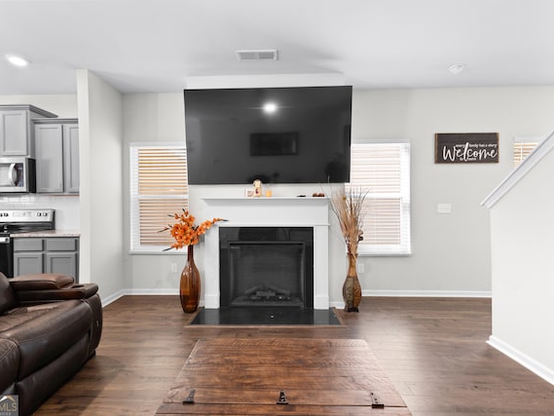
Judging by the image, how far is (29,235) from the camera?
12.5 ft

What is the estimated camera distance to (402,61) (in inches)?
144

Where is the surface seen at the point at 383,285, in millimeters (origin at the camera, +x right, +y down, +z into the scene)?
(1408, 1035, 4494)

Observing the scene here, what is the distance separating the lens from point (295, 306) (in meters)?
3.90

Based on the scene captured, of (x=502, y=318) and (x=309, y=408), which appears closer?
(x=309, y=408)

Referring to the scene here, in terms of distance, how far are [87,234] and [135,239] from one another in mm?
911

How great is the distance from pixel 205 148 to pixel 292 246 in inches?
61.1

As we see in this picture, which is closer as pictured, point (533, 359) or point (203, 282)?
point (533, 359)

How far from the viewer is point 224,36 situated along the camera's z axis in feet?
10.2

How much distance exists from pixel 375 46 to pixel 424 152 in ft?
5.79

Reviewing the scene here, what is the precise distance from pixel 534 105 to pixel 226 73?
3.98 metres

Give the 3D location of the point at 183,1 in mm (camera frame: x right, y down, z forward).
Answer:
(-720, -1589, 2559)

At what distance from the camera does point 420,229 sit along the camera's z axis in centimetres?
451

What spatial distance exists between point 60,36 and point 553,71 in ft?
17.4

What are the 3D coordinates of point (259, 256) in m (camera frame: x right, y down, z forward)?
(-0.21, 0.58, 3.97)

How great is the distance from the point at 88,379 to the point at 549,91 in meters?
5.95

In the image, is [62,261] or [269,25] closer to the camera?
[269,25]

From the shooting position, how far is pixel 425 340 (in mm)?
2999

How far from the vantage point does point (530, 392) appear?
2.16m

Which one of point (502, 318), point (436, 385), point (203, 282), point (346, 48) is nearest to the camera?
point (436, 385)

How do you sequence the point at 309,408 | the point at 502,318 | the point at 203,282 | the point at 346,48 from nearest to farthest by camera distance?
the point at 309,408 < the point at 502,318 < the point at 346,48 < the point at 203,282

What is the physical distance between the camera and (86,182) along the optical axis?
12.3 feet

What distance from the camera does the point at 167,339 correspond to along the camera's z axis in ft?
9.78
